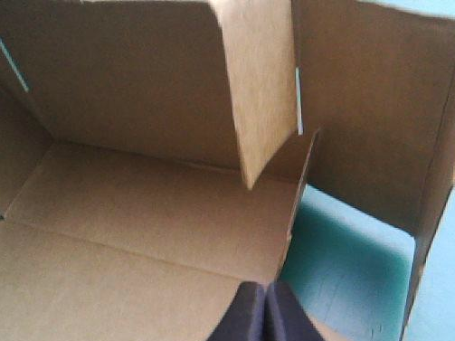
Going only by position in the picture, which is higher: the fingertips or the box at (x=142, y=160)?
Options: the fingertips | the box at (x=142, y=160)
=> the box at (x=142, y=160)
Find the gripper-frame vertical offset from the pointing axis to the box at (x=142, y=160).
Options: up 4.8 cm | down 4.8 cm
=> down 4.8 cm
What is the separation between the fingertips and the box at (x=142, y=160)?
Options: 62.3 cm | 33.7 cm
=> 33.7 cm
